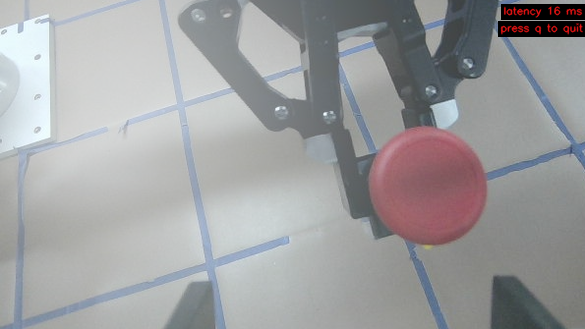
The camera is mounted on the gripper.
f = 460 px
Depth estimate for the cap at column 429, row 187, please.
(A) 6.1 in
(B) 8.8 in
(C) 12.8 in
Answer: A
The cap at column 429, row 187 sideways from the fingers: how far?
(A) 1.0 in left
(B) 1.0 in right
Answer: B
